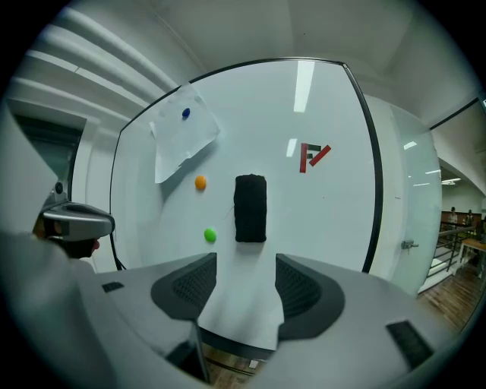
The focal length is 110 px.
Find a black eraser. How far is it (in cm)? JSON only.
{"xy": [250, 188], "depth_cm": 18.6}
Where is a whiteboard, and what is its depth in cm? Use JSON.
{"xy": [321, 213], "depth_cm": 18.0}
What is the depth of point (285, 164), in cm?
20.1
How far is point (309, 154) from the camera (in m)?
0.19
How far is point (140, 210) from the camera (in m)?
0.34
